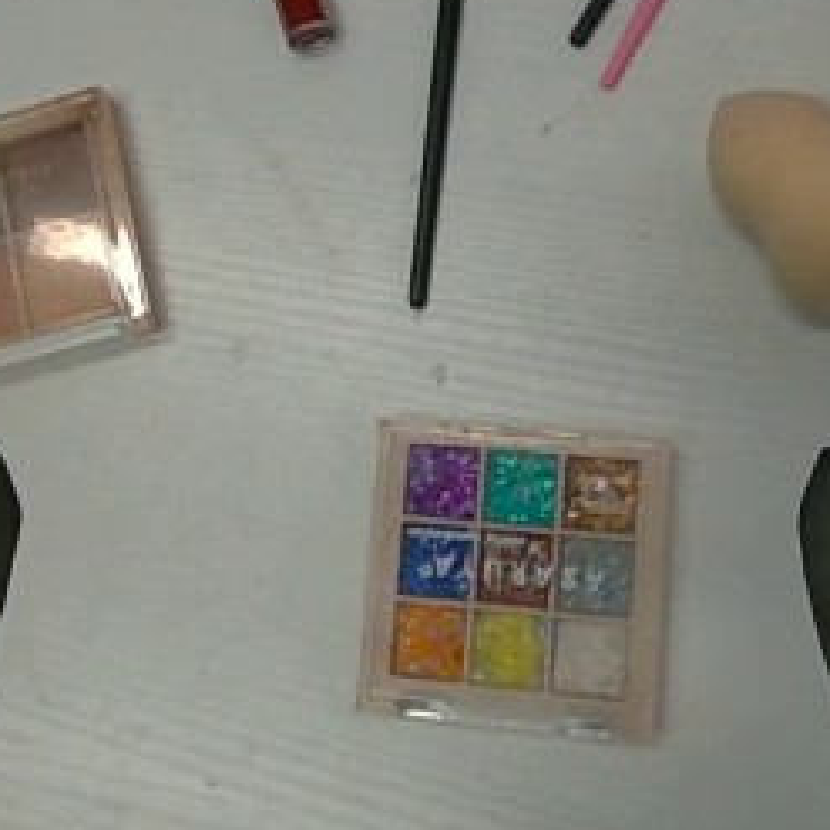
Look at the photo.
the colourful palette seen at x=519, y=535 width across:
7 centimetres.
